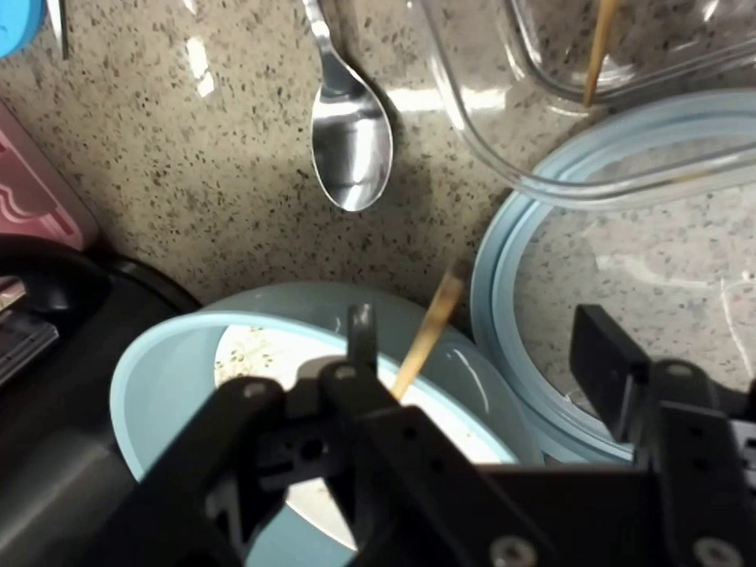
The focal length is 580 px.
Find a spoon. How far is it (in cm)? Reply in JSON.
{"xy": [353, 146], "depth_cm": 24.1}
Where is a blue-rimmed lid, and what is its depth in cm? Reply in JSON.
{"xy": [496, 276], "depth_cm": 25.9}
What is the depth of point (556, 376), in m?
0.287
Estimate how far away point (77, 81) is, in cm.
30.2
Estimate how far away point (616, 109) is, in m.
0.212
